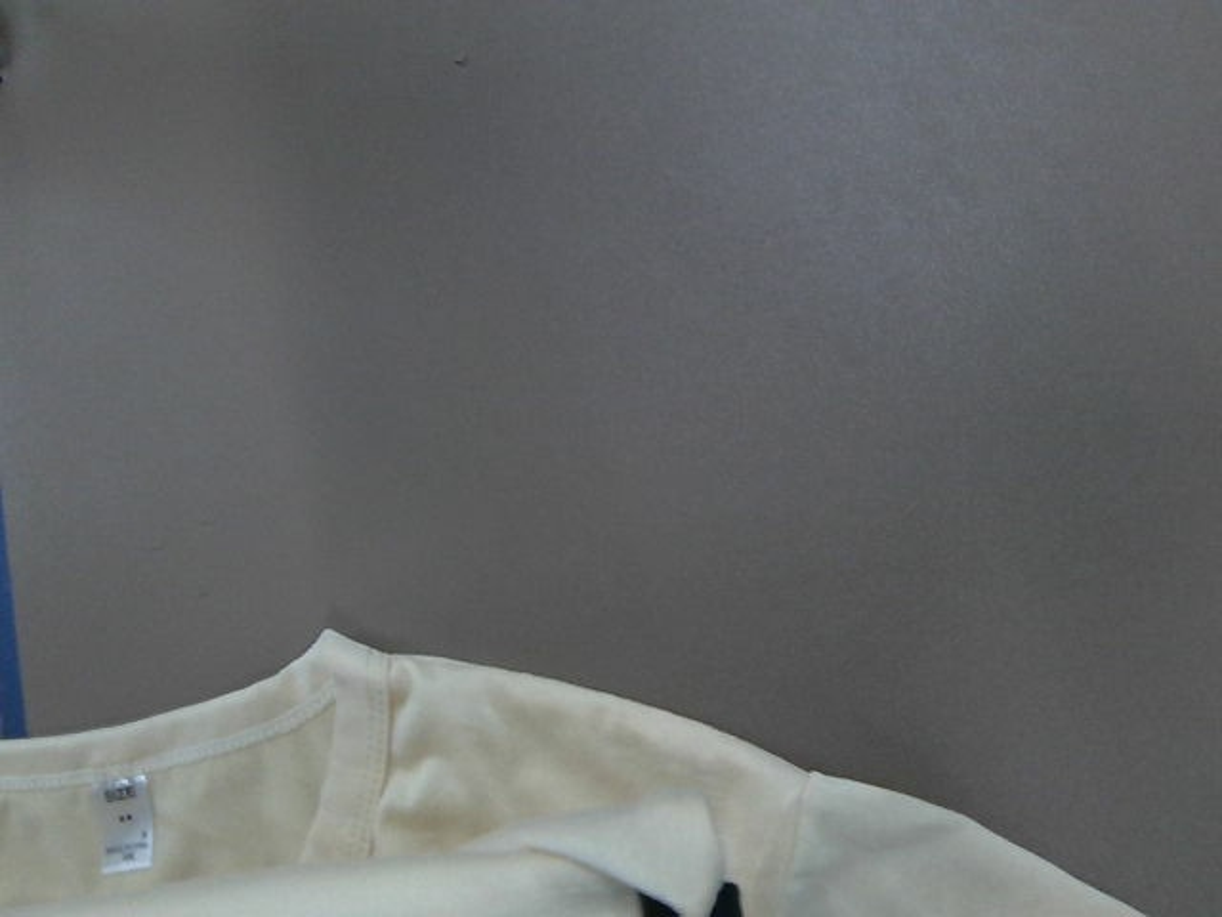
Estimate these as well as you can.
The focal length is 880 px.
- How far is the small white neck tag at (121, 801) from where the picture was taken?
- 26.1 cm
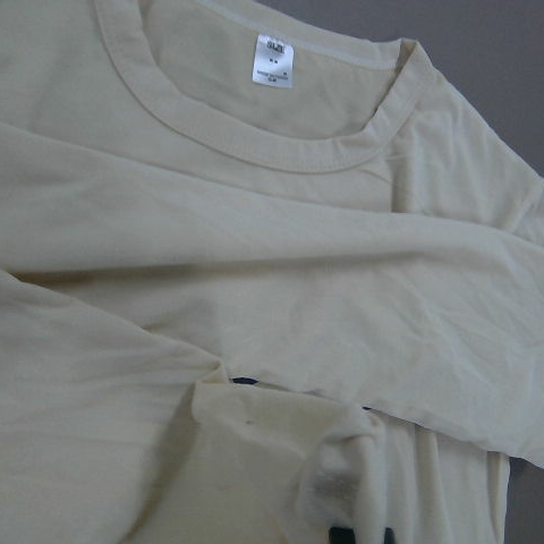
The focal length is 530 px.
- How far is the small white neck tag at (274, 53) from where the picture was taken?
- 27.0 cm
